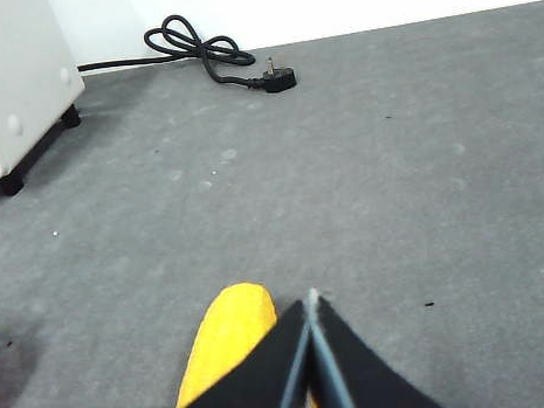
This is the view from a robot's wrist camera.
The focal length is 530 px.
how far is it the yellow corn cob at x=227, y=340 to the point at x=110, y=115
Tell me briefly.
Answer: About 46.0 cm, straight-line.
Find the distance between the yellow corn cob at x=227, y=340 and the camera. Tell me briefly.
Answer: Roughly 23.7 cm from the viewpoint.
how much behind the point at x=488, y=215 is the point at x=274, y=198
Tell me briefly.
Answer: I'd say 7.3 cm.
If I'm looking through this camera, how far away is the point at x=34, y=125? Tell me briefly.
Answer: It's roughly 52.1 cm from the lens.
